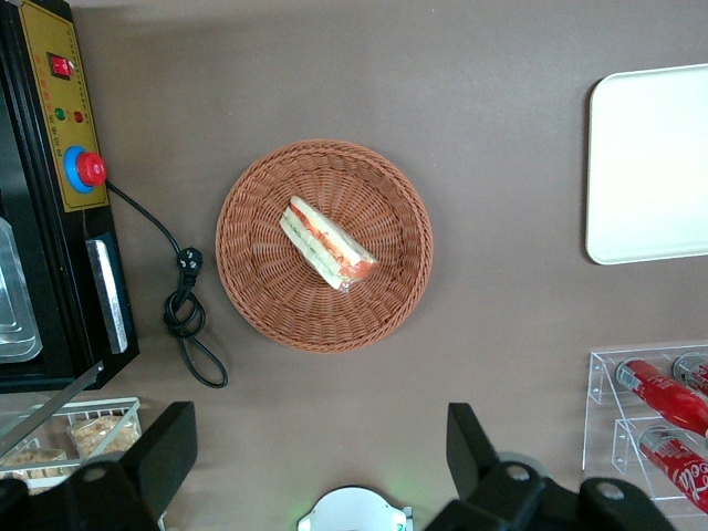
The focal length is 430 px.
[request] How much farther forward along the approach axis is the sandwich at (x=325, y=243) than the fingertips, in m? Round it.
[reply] I'd say 0.38 metres.
